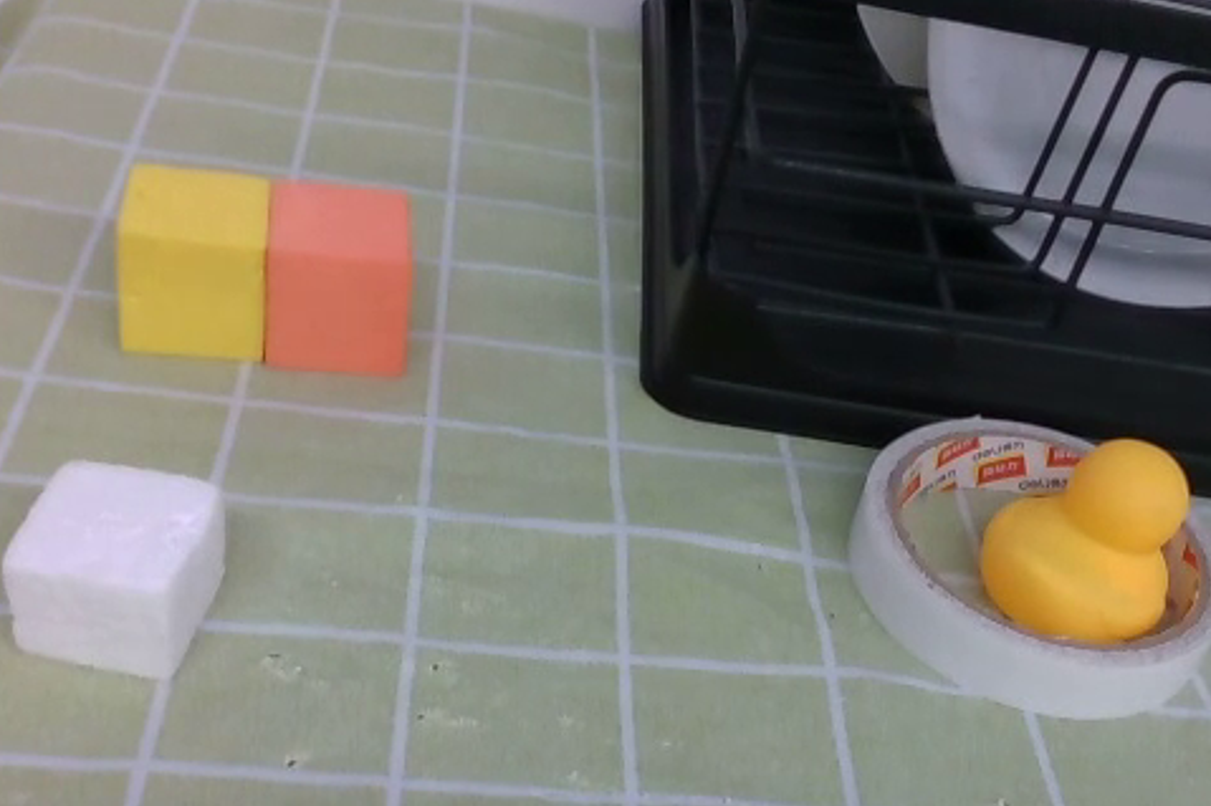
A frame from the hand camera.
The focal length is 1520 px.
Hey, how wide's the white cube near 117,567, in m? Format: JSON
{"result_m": 0.045}

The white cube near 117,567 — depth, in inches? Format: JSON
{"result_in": 12.6}

